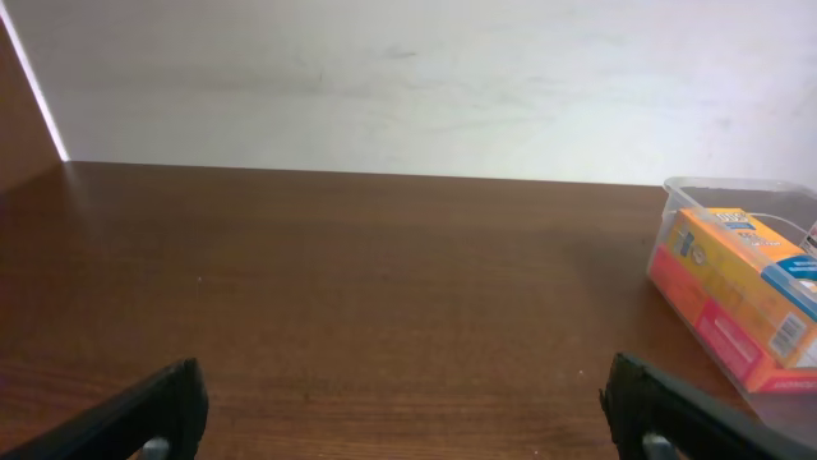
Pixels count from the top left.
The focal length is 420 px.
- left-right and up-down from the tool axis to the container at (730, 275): 9.6 inches right and 3.7 inches down
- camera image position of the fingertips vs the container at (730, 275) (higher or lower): lower
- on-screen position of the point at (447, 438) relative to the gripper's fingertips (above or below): below
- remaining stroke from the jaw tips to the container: 7.6 inches
